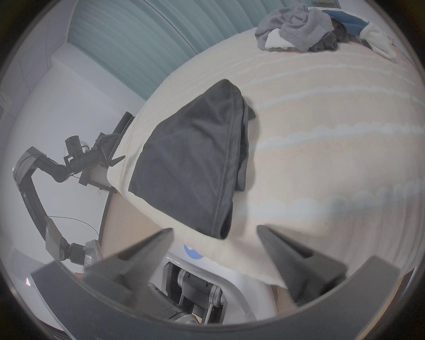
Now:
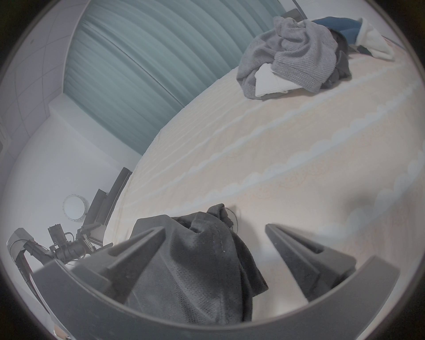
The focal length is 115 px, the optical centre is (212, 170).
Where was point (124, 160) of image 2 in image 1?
[128, 105]
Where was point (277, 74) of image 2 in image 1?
[281, 35]
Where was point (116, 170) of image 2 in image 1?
[118, 115]
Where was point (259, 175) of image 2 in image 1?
[256, 80]
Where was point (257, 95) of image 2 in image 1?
[266, 47]
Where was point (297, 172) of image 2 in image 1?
[276, 78]
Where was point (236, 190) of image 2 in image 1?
[241, 87]
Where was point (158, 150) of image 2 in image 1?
[172, 86]
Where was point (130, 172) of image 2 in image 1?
[132, 116]
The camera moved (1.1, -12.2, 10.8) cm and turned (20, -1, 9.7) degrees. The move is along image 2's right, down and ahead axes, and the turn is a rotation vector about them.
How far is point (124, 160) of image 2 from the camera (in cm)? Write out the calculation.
In image 1: (128, 105)
Lens distortion: too large to triangulate
Depth ≈ 203.7 cm
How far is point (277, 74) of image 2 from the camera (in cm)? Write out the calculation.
In image 1: (281, 35)
Lens distortion: too large to triangulate
Depth ≈ 14.1 cm
